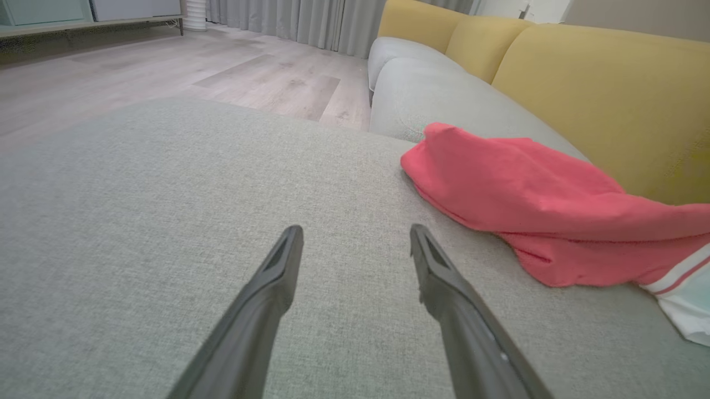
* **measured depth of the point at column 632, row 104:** 0.668 meters.
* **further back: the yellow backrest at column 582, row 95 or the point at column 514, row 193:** The yellow backrest at column 582, row 95.
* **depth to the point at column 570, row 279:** 0.220 meters.
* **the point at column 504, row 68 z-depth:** 1.371 meters.
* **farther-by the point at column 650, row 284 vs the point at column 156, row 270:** 0.064 meters.
